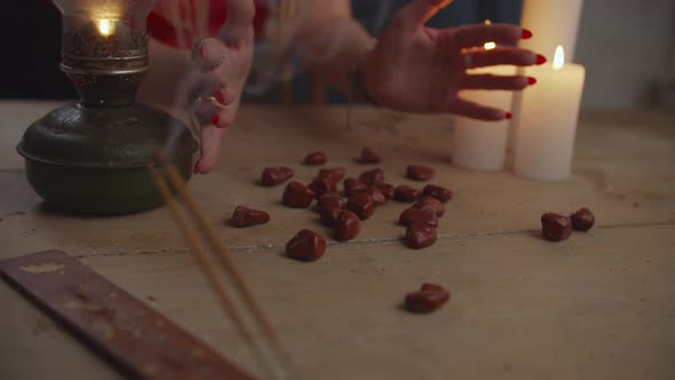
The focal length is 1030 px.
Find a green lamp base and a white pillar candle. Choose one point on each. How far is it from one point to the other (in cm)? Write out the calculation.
Green lamp base: at (102, 156), depth ~ 80.1 cm
White pillar candle: at (549, 120), depth ~ 99.4 cm
Offset in the image plane ~ 39.1 cm
Depth offset = 99.4 - 80.1 = 19.3 cm
Distance = sqrt(offset in the image plane**2 + depth offset**2) = sqrt(39.1**2 + 19.3**2) = 43.6 cm
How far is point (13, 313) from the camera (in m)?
0.684
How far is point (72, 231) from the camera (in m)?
0.804
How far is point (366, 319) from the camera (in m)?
0.691
